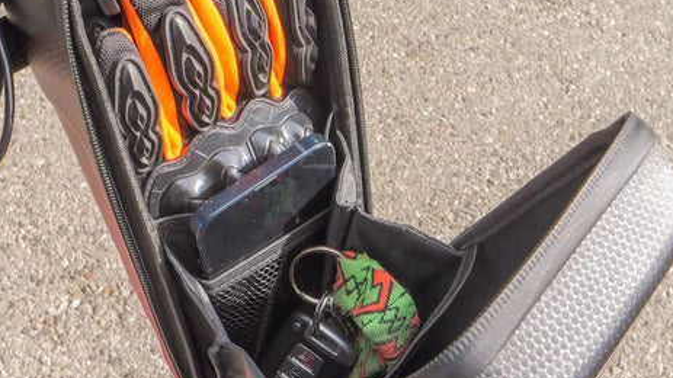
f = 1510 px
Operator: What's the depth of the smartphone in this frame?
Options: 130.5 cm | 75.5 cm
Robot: 75.5 cm
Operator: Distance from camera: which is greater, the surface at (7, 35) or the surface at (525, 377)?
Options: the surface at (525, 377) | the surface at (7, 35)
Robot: the surface at (7, 35)
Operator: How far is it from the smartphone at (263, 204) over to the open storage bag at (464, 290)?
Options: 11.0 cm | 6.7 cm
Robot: 11.0 cm
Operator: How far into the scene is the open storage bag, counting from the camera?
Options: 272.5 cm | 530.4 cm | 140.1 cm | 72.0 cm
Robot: 72.0 cm
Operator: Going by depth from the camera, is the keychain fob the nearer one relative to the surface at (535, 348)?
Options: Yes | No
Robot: No
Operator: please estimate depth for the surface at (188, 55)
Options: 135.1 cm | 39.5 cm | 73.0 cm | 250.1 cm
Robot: 73.0 cm
